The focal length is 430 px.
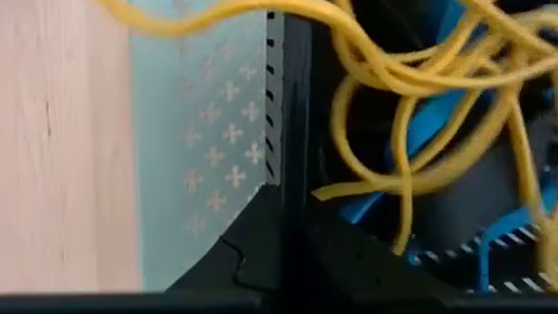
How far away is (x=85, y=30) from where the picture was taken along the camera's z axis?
11.25 inches

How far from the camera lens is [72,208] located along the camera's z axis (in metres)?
0.274

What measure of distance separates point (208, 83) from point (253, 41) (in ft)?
0.082

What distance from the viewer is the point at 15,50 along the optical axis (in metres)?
0.270

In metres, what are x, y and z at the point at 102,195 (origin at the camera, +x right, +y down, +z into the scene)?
(-0.119, 0.026, 0.280)

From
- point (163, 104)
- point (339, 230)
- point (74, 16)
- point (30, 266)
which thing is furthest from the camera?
point (74, 16)

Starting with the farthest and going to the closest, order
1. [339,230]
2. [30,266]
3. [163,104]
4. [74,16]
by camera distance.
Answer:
1. [74,16]
2. [30,266]
3. [163,104]
4. [339,230]

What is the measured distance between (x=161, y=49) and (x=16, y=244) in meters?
0.192

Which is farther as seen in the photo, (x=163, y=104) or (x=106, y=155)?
(x=106, y=155)

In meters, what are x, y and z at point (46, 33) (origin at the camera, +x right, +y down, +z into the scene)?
(-0.161, -0.086, 0.277)

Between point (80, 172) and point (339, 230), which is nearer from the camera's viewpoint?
point (339, 230)

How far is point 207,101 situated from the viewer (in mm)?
155

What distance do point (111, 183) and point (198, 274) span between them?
0.794 ft

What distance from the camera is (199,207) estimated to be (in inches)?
5.90

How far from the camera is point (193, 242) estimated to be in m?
0.148

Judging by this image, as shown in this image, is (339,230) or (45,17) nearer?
(339,230)

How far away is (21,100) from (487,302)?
303 mm

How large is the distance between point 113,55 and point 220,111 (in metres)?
0.174

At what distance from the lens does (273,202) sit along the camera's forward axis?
93mm

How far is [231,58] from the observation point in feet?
0.523

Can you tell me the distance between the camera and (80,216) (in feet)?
0.902

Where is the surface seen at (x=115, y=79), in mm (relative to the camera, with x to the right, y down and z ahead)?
(-116, -55, 290)

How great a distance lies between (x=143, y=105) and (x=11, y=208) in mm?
177
